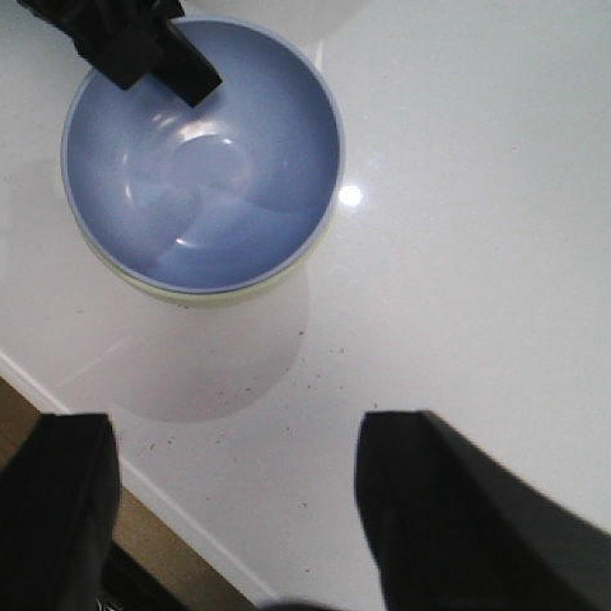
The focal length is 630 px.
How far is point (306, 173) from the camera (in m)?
0.328
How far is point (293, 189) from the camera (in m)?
0.336
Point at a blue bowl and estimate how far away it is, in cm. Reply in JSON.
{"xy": [205, 197], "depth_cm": 35.5}
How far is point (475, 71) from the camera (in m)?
0.408
